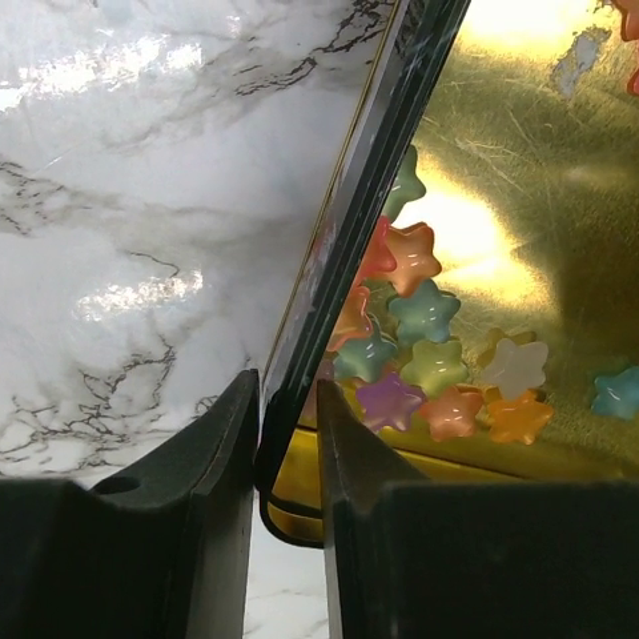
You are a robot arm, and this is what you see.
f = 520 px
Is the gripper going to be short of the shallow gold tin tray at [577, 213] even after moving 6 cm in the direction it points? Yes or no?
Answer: no
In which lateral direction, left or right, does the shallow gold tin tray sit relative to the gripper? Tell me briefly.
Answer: right
